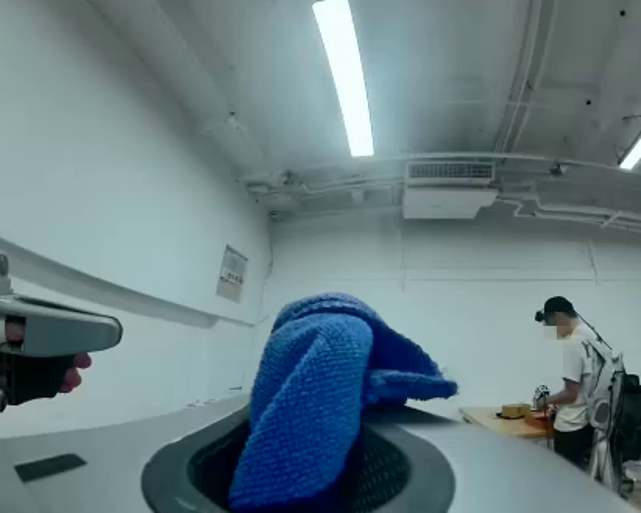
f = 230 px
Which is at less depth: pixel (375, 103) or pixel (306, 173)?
pixel (375, 103)
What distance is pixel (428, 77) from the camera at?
around 1.78 m
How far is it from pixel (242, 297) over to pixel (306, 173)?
around 1.65 m
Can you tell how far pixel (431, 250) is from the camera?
around 2.76 m
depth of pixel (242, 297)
around 2.65 m
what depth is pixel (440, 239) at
around 2.77 m
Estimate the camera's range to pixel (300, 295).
around 2.96 m
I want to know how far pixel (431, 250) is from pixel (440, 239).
around 0.19 m
